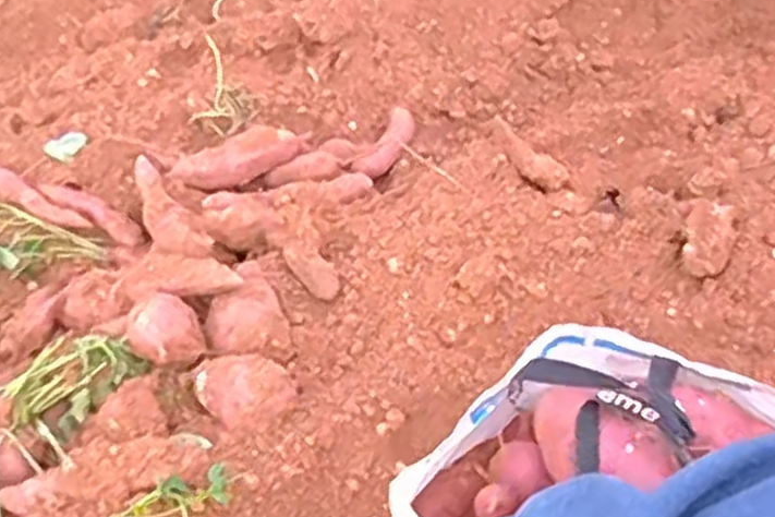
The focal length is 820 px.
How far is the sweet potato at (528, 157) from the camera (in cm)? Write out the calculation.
Edges: (490, 124), (569, 185)
Real size ~ 15.9 cm
Size in pixels = sqrt((569 - 490)**2 + (185 - 124)**2) = 100 px
Depth = focal length * real size / size in pixels = 820 * 15.9 / 100 = 130.4 cm
